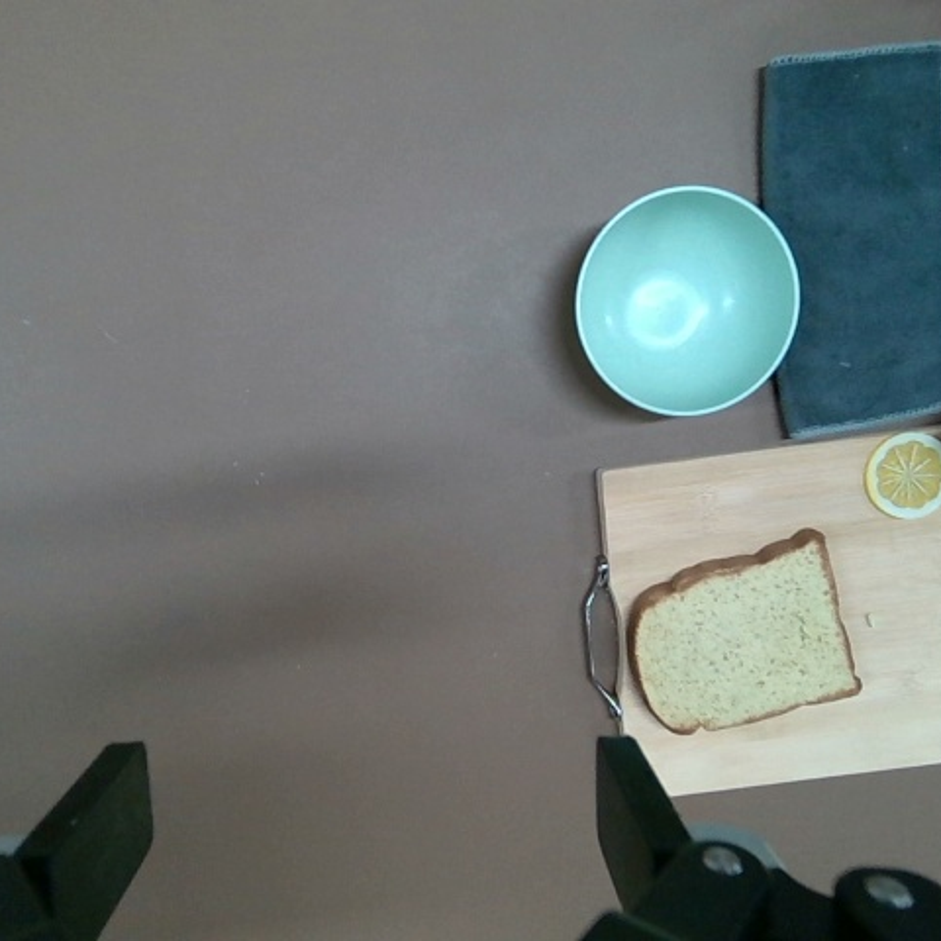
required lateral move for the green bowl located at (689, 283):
right
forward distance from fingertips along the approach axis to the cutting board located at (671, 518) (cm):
34.0
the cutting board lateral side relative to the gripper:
right
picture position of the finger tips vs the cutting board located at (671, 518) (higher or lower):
lower
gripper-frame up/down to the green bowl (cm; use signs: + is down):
-14.3
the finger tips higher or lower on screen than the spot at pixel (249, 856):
higher
